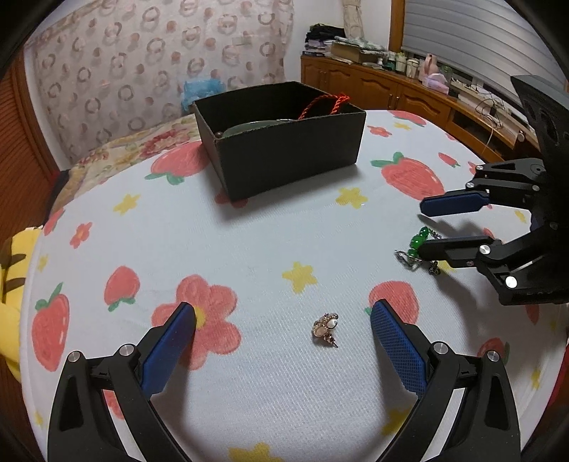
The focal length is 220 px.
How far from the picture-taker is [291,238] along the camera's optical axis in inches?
5.76

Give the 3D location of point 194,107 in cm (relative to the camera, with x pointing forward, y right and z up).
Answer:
(17.8, -9.1, 13.7)

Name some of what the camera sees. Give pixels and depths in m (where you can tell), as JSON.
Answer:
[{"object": "open black cardboard box", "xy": [285, 152], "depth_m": 0.153}, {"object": "red twisted cord", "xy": [322, 102]}, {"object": "round counter", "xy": [249, 248], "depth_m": 0.142}]

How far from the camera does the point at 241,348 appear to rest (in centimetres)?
10.4

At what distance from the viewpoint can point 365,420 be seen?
0.255 ft

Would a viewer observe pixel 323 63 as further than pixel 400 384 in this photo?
Yes

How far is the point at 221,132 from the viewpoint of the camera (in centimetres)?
21.9

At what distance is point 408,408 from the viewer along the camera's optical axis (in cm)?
7.8

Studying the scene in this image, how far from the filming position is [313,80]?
1.660 meters

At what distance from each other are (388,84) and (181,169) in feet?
4.876

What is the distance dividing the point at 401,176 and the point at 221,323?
0.674 ft

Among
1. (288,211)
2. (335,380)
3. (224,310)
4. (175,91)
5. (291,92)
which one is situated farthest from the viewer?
(175,91)

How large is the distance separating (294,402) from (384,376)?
0.049 meters

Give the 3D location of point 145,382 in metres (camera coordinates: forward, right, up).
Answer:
(0.054, -0.049, -0.050)

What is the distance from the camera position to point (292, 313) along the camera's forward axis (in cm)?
11.6

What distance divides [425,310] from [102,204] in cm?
31.0

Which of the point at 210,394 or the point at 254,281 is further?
the point at 254,281

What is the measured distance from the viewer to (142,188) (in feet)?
0.616
